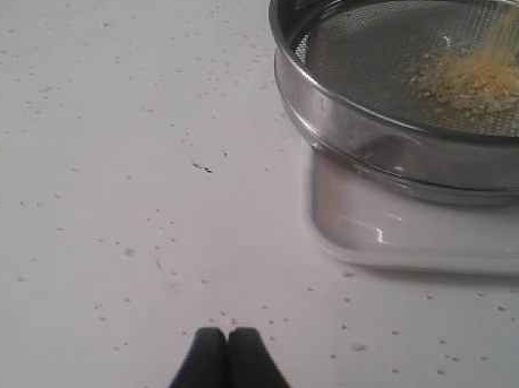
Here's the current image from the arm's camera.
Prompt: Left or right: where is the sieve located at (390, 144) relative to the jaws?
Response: right

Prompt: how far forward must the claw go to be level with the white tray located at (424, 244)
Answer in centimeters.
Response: approx. 15 cm

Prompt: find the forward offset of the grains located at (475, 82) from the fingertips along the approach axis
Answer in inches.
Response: approx. 8 in

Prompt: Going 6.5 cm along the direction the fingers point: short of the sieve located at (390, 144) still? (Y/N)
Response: Y

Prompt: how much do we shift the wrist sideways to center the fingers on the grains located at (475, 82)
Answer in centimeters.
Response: right: 14 cm

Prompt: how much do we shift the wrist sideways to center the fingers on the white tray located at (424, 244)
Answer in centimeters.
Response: right: 10 cm

